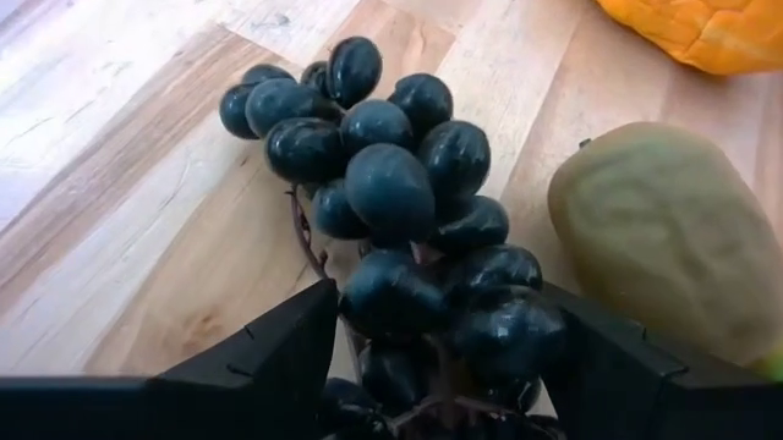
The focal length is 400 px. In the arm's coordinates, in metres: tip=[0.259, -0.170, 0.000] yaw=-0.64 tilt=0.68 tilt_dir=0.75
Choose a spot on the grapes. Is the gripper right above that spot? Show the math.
Grapes: pixel (392, 183)
Spot straight below the gripper: (431, 292)
Gap right in the image ~ -0.014 m
Gap up in the image ~ 0.019 m
Image right, in the arm's axes = (cos(yaw), sin(yaw)) = (cos(-0.64), sin(-0.64)) = (0.802, -0.597)
Image up, in the arm's axes = (-sin(yaw), cos(yaw)) = (0.597, 0.802)
Move = gap right * image right + gap up * image up = -0.014 * (0.802, -0.597) + 0.019 * (0.597, 0.802) = (0.000, 0.024) m
Target = tip + move = (0.259, -0.170) + (0.000, 0.024) = (0.259, -0.146) m
Length of the move = sqrt(0.000**2 + 0.024**2) = 0.024 m
Lined up (within 0.02 m)? 0.024 >= 0.02, so no
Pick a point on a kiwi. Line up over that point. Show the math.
Kiwi: pixel (661, 240)
Spot straight below the gripper: (431, 292)
Gap right in the image ~ 0.053 m
Gap up in the image ~ 0.011 m
Image right, in the arm's axes = (cos(yaw), sin(yaw)) = (cos(-0.64), sin(-0.64)) = (0.802, -0.597)
Image up, in the arm's axes = (-sin(yaw), cos(yaw)) = (0.597, 0.802)
Move = gap right * image right + gap up * image up = 0.053 * (0.802, -0.597) + 0.011 * (0.597, 0.802) = (0.049, -0.023) m
Target = tip + move = (0.259, -0.170) + (0.049, -0.023) = (0.308, -0.193) m
Length of the move = sqrt(0.049**2 + (-0.023)**2) = 0.054 m
Already lined up (within 0.02 m)? 0.054 >= 0.02, so no
